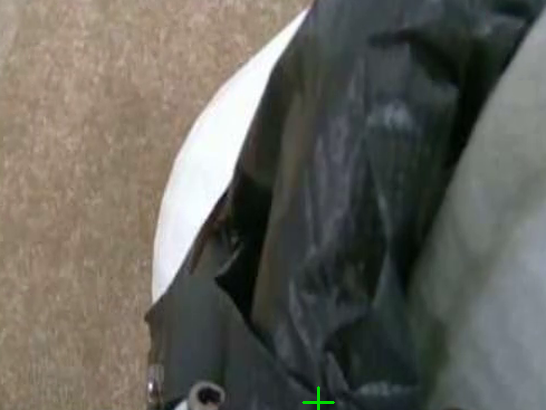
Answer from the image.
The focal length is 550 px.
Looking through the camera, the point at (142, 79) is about 428 mm away.
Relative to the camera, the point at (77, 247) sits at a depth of 370 mm.
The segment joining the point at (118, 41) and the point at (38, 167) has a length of 104 mm.
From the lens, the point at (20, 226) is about 364 mm away.
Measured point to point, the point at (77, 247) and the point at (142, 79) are 117 mm apart.
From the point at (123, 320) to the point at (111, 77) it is 149 mm.
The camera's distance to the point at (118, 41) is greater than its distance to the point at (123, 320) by 73 mm.
